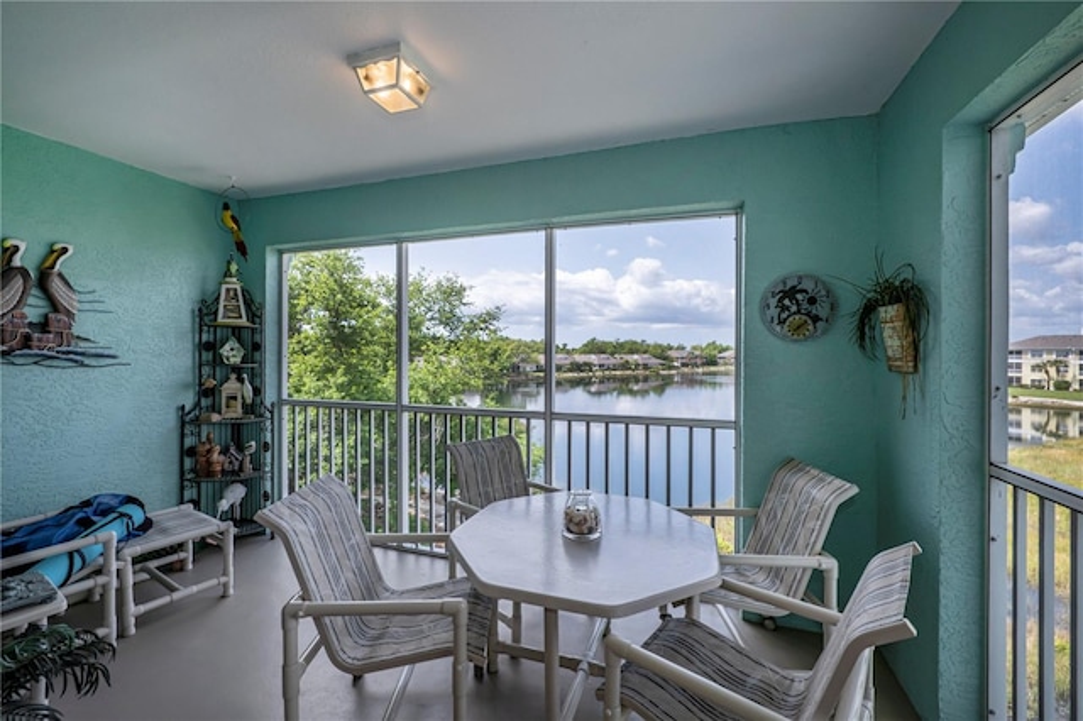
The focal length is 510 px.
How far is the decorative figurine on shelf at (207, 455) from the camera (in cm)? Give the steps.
Opposite edges: (208, 432), (208, 477)
Physical span ≈ 32.6 cm
Apparent span = 477 - 432 = 45 px
Distance from the camera = focal length * physical span / apparent span = 510 * 32.6 / 45 = 369.5 cm
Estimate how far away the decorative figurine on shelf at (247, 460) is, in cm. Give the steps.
Opposite edges: (251, 440), (244, 476)
Physical span ≈ 27.4 cm
Apparent span = sqrt((251 - 244)^2 + (476 - 440)^2) = 37 px
Distance from the camera = focal length * physical span / apparent span = 510 * 27.4 / 37 = 377.7 cm
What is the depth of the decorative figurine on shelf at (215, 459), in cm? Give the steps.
Opposite edges: (216, 444), (216, 478)
Physical span ≈ 24.3 cm
Apparent span = 478 - 444 = 34 px
Distance from the camera = focal length * physical span / apparent span = 510 * 24.3 / 34 = 364.5 cm
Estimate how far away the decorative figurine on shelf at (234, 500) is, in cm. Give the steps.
Opposite edges: (234, 482), (222, 517)
Physical span ≈ 26.7 cm
Apparent span = sqrt((234 - 222)^2 + (517 - 482)^2) = 37 px
Distance from the camera = focal length * physical span / apparent span = 510 * 26.7 / 37 = 368.0 cm
